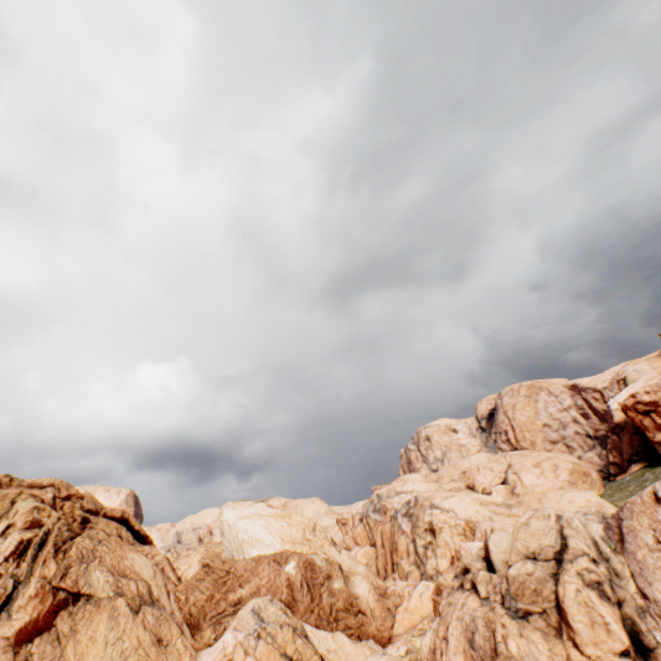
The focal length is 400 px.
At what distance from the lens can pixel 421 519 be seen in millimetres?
64345

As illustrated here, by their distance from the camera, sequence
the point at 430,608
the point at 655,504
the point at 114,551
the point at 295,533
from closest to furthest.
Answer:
the point at 655,504 → the point at 114,551 → the point at 430,608 → the point at 295,533

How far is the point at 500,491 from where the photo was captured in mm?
74375

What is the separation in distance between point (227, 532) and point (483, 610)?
47.3 m

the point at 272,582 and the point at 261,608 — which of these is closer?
the point at 261,608

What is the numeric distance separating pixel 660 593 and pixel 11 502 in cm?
4656

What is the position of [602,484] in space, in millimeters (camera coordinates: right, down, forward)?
(46466, 27023, 70646)

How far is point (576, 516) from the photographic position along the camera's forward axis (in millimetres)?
21720

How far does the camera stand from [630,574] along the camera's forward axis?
18102 millimetres

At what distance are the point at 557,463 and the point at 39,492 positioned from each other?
7668cm

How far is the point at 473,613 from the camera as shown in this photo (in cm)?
2007

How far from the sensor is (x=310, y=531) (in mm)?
55148

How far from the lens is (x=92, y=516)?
4199 cm

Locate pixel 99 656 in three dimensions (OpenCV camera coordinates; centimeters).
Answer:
(-1780, 2520, 2816)

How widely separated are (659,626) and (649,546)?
3025 millimetres

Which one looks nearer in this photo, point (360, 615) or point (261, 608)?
point (261, 608)

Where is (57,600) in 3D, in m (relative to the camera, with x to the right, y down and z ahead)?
(-21.97, 21.83, 29.38)

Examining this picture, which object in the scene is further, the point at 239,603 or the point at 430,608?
the point at 430,608

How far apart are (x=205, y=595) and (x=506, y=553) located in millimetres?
32816

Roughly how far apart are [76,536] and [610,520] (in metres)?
43.0

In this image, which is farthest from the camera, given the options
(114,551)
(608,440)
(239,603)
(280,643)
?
(608,440)

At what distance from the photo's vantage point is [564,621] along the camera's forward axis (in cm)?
1733

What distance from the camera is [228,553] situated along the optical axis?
57035mm
